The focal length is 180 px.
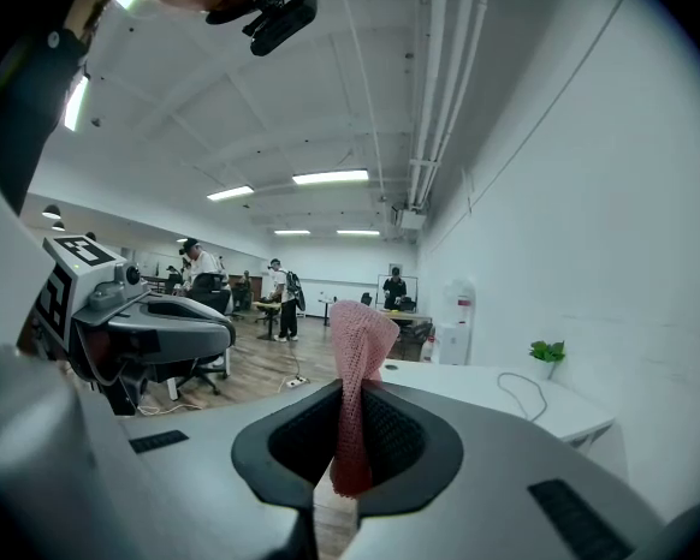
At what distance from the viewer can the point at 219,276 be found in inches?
60.78

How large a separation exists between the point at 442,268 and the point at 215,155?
16.046 feet

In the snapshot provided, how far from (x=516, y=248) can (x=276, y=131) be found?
3.615 meters

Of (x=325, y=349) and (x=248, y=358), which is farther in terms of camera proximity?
(x=325, y=349)

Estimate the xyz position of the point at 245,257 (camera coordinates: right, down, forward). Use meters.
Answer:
(-3.590, -0.798, 5.871)

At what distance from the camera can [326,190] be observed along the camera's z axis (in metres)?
3.982

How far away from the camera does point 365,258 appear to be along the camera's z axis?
5.656 metres

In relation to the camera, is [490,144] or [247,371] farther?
[247,371]

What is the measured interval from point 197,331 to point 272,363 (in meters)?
2.725

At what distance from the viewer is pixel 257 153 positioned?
2.985 m

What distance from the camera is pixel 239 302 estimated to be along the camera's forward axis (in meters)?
4.817

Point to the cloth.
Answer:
[356,385]

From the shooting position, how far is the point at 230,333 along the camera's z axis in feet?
0.467

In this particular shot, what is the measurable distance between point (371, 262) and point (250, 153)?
4.193 metres

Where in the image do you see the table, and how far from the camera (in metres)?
(482, 389), 0.547 metres

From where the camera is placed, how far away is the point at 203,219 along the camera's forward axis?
13.862 feet

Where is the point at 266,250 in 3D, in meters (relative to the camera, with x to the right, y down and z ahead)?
(-3.075, -1.105, 6.421)

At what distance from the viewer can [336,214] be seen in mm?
5358

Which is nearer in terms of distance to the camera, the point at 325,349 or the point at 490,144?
the point at 490,144
